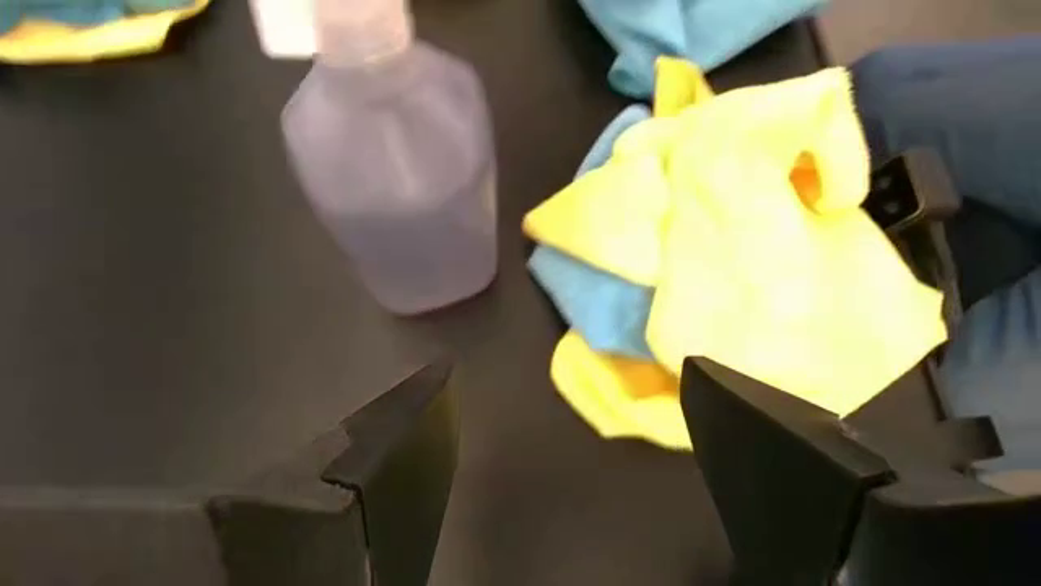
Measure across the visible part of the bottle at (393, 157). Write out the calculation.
Physical size ≈ 9.0 cm
Opposite edges: (287, 157), (495, 157)
Size in pixels = 495 - 287 = 208 px
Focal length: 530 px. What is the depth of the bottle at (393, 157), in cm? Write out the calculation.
Depth = focal length * physical size / size in pixels = 530 * 9.0 / 208 = 22.9 cm
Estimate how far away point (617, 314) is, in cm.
29.1
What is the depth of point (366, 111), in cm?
20.8
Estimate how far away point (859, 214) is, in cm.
31.9
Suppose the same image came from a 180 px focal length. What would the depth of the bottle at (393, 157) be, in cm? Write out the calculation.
Depth = focal length * physical size / size in pixels = 180 * 9.0 / 208 = 7.8 cm
